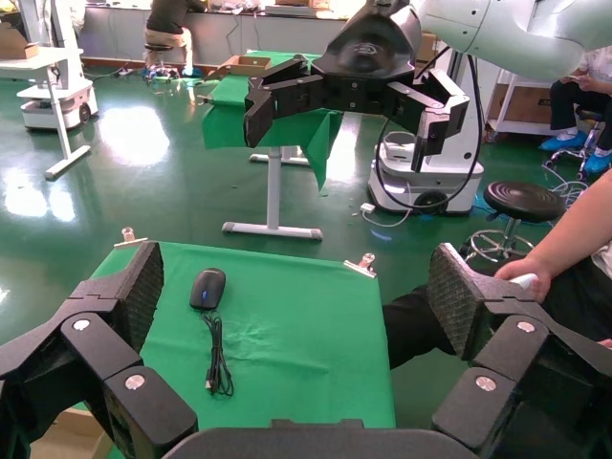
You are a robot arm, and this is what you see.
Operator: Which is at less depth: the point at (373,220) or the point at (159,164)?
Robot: the point at (373,220)
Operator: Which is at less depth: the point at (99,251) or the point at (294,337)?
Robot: the point at (294,337)
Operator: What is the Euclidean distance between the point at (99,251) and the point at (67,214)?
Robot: about 46 cm
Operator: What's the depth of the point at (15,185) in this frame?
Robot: about 260 cm
